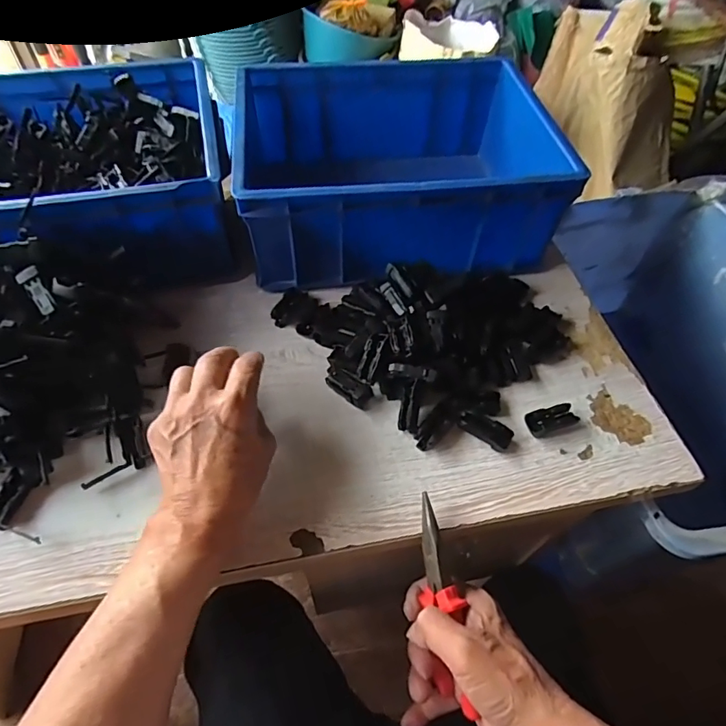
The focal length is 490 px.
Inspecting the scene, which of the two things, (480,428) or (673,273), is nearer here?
(480,428)

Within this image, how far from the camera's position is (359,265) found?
0.53 meters

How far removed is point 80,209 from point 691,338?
879 mm

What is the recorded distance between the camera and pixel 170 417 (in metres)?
0.35

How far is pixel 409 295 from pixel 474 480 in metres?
0.19

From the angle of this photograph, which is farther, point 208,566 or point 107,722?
point 208,566

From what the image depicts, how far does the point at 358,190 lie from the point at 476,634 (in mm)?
367

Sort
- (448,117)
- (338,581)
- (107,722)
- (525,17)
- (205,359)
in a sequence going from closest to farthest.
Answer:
1. (107,722)
2. (205,359)
3. (338,581)
4. (448,117)
5. (525,17)

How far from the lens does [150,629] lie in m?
0.29

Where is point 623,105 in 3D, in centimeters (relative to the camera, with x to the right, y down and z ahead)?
(64.8, -64.0, 121.4)

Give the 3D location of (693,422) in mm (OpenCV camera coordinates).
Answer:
(510, 92, 754)

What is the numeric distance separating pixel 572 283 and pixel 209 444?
0.43m

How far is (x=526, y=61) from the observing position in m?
2.01

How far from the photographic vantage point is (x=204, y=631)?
1.899 feet

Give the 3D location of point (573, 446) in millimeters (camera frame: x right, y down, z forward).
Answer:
(188, 74, 436)

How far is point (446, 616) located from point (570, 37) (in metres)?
1.91

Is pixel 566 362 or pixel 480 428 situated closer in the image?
pixel 480 428

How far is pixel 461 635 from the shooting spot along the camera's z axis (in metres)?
0.33

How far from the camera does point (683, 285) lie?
0.80 m

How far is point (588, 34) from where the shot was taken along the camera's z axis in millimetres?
1610

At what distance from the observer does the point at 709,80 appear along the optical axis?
132.6 cm

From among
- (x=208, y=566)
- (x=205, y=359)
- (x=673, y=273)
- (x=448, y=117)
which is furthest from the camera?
(x=673, y=273)

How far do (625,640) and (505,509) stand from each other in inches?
35.49
